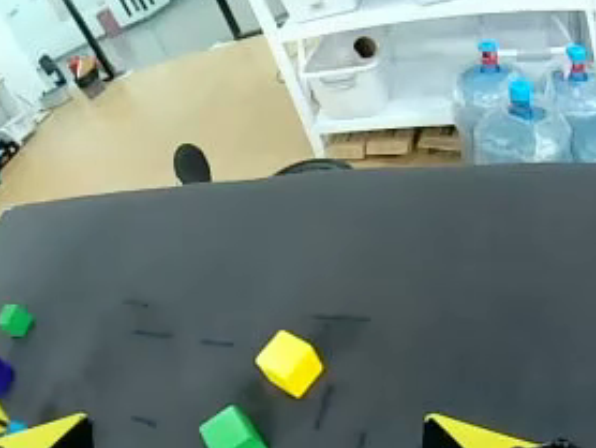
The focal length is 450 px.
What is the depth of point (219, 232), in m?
0.478
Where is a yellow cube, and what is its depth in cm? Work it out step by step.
Position in the image: (290, 363)
Opposite edges: (267, 343), (313, 381)
Apparent size = √((313 − 267)² + (381 − 343)²) = 60 px
Actual size ≈ 4.2 cm
Distance = focal length × actual size / apparent size = 450 × 4.2 / 60 = 31.5 cm
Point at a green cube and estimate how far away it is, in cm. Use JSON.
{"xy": [232, 440], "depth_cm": 27.5}
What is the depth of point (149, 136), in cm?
276.4
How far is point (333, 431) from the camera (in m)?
0.284
